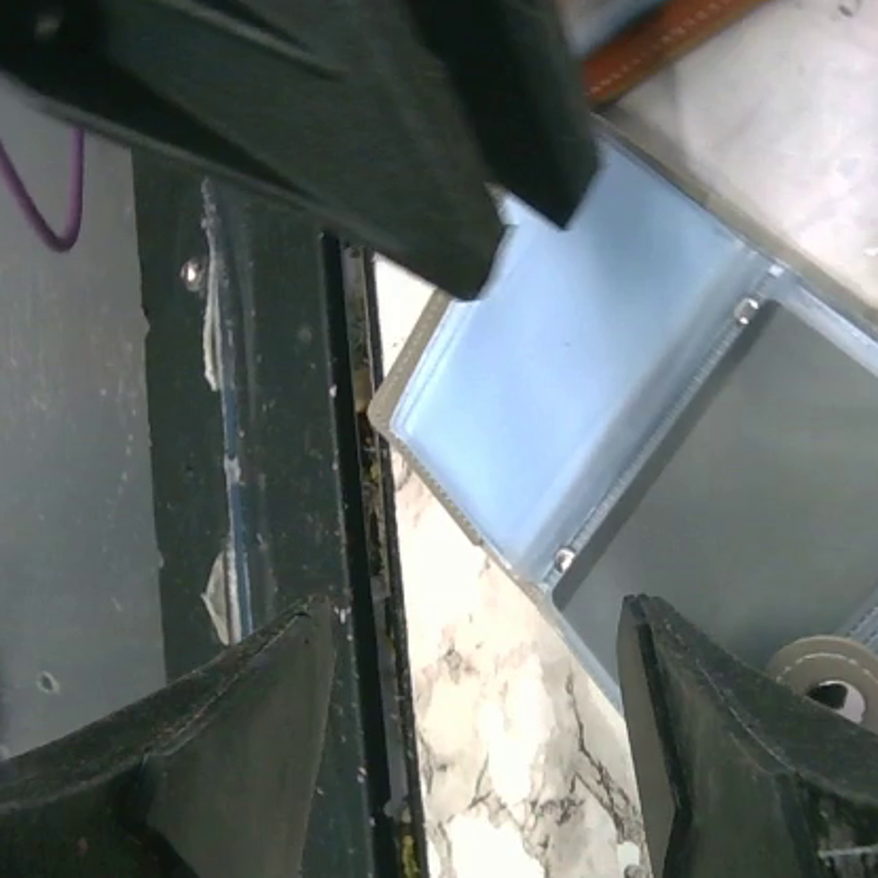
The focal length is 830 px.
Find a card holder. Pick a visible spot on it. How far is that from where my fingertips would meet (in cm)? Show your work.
Where the fingertips would meet: at (479, 616), depth ≈ 14.9 cm
Card holder: at (663, 411), depth ≈ 18.1 cm
Ahead = object depth − fingertip depth = 18.1 − 14.9 = 3.2 cm
Right of the fingertips ≈ 3.9 cm
Down from the fingertips ≈ -4.0 cm
Distance = √(ahead² + right² + down²) = √(3.2² + 3.9² + (-4.0)²) = 6.4 cm
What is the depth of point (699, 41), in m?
0.183
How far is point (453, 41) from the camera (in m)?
0.140
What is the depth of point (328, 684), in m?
0.143
